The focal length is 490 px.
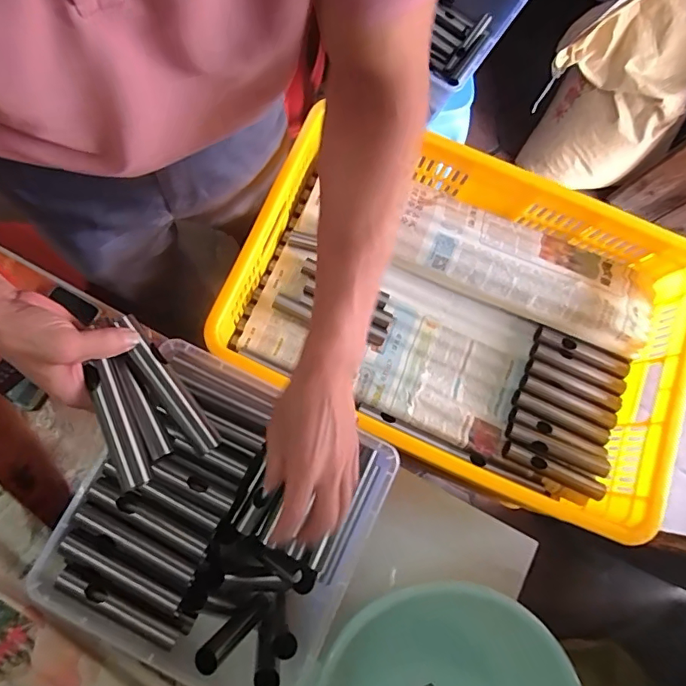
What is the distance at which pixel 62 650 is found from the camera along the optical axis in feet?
1.62

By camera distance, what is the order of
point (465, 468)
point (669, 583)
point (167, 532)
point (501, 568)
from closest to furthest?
point (167, 532)
point (465, 468)
point (501, 568)
point (669, 583)

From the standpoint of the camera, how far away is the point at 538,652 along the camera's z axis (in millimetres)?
589

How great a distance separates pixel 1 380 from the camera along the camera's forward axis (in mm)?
629

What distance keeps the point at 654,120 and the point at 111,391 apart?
140.8cm

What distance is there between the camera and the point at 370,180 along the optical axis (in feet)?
1.23

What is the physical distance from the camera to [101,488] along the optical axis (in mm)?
506

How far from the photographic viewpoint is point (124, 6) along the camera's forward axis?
253 millimetres

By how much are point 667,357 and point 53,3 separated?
77.8 centimetres

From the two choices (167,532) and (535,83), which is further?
(535,83)

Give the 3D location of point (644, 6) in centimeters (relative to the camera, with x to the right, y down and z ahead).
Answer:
(63.7, -71.9, 106.7)

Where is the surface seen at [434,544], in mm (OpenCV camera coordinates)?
(126, 282, 712)

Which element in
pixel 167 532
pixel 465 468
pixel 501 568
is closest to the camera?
pixel 167 532

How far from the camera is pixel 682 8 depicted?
1029 millimetres

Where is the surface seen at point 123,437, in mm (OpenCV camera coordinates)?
(-179, 76, 383)

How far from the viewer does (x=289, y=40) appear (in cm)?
31.8

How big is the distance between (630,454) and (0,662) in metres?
0.78

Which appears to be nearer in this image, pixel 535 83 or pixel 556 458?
pixel 556 458

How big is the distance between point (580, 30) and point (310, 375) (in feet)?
3.90

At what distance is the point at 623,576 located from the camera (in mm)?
1322

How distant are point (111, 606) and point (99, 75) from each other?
0.50 m

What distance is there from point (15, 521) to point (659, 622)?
1424 mm
